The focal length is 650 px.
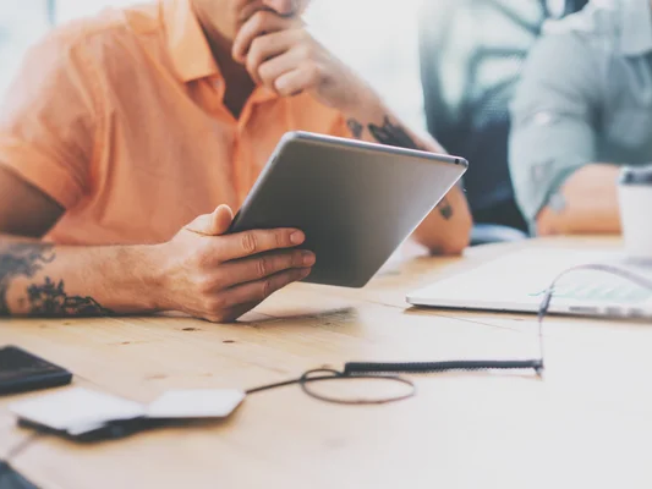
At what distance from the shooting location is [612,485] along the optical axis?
32cm

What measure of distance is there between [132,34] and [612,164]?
1125 millimetres

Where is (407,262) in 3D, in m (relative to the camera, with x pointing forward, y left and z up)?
(1.11, -0.14, -0.03)

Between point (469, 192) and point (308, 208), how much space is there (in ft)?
4.07

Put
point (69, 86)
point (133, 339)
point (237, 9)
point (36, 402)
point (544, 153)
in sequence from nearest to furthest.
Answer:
point (36, 402)
point (133, 339)
point (69, 86)
point (237, 9)
point (544, 153)

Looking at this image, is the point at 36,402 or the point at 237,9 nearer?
the point at 36,402

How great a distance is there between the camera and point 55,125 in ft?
3.11

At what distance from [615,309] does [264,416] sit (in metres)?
0.40

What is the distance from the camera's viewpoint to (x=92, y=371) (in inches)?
20.4

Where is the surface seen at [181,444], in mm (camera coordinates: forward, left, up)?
(377, 84, -117)

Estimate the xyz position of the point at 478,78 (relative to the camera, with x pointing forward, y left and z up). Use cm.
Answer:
(189, -45, 49)

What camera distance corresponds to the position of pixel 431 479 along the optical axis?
12.9 inches

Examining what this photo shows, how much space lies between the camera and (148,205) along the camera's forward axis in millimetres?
1123

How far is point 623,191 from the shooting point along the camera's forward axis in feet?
3.08

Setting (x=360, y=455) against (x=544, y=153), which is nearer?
(x=360, y=455)

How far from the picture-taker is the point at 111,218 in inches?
43.3

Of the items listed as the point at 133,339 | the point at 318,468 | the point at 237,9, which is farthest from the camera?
the point at 237,9

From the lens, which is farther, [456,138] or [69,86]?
[456,138]

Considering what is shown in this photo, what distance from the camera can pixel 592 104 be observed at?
1.82 meters

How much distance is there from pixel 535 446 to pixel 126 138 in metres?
0.88

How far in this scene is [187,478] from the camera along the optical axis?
335 millimetres

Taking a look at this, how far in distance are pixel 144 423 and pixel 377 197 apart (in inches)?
14.2

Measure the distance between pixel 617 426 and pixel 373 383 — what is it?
0.17 meters
